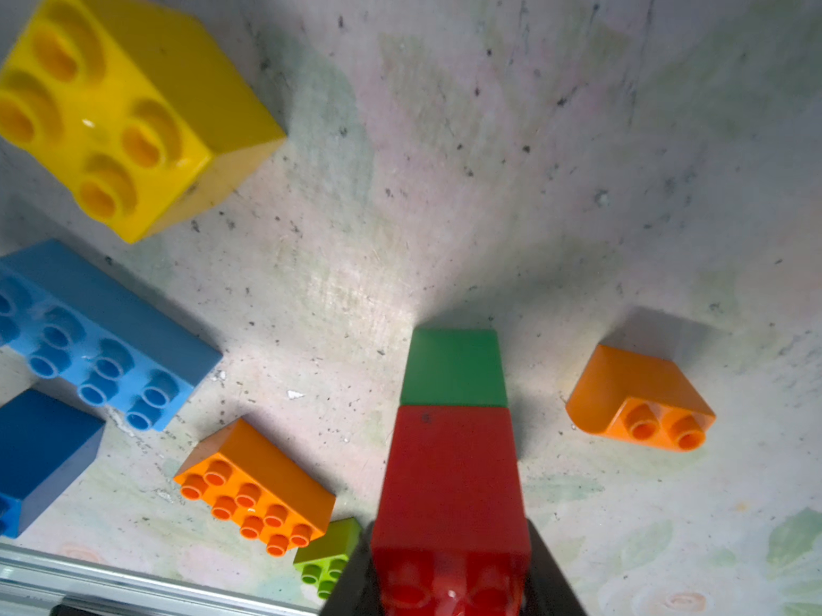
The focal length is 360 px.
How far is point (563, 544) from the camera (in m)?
0.201
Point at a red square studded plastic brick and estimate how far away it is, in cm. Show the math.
Location: (450, 474)
Opposite edges: (375, 521), (525, 521)
Size in pixels = 525 - 375 = 150 px
Physical size: about 3.2 cm
Distance = focal length * physical size / size in pixels = 360 * 3.2 / 150 = 7.7 cm
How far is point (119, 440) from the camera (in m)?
0.173
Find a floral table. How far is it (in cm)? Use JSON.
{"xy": [643, 164], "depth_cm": 10.7}
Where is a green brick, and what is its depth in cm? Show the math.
Location: (454, 369)
Opposite edges: (406, 366), (502, 368)
Size in pixels = sqrt((502 - 406)^2 + (368 - 366)^2) = 96 px
Physical size: about 3.1 cm
Distance = focal length * physical size / size in pixels = 360 * 3.1 / 96 = 11.6 cm
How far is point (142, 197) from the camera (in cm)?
7.8
